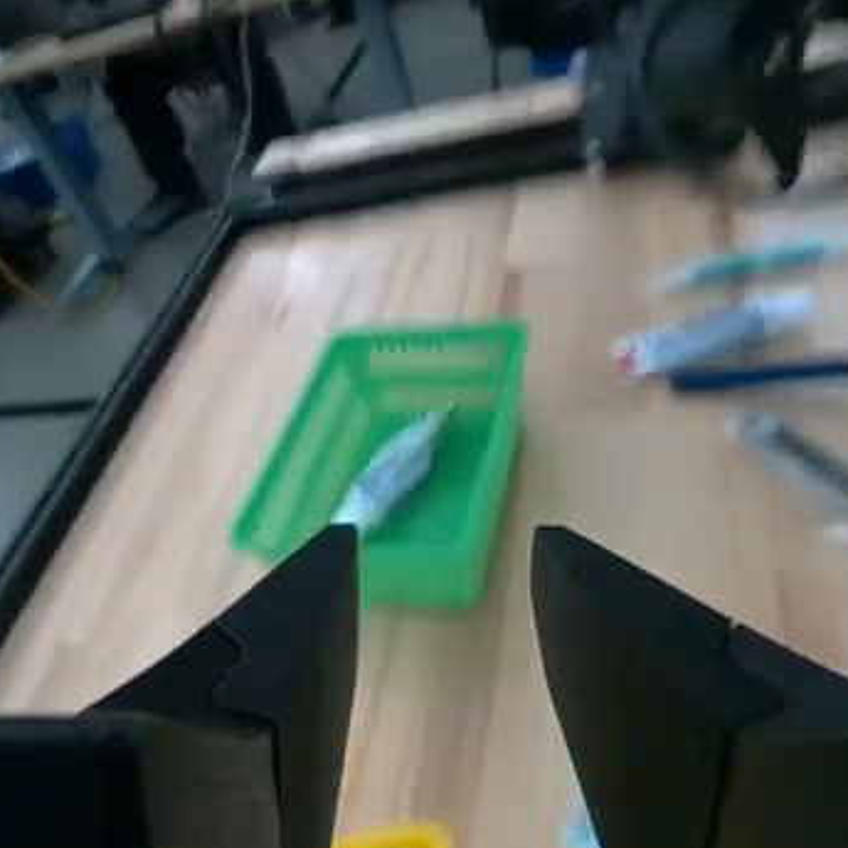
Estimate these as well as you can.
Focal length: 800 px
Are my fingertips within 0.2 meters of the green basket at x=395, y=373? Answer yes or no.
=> no
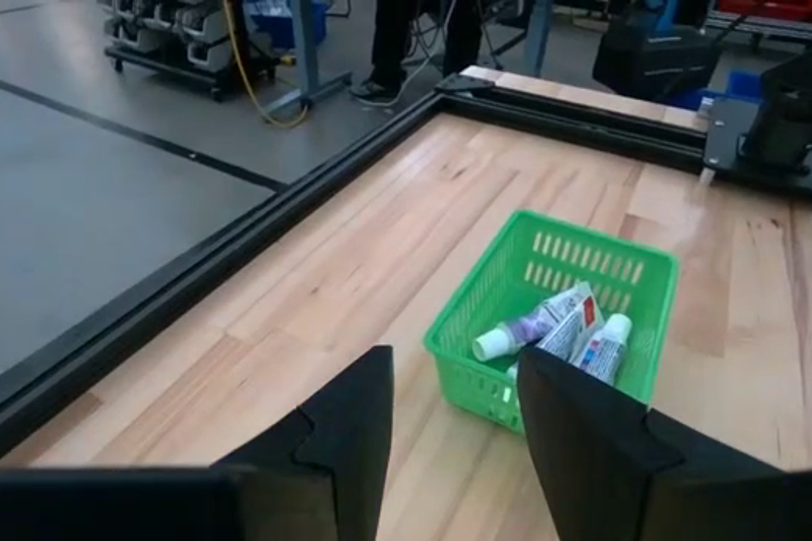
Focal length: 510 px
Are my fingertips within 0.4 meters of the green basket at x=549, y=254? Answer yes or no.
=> yes
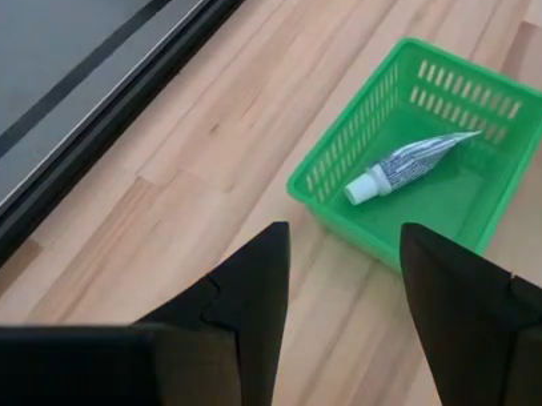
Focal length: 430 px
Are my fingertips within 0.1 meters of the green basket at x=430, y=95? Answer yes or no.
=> no
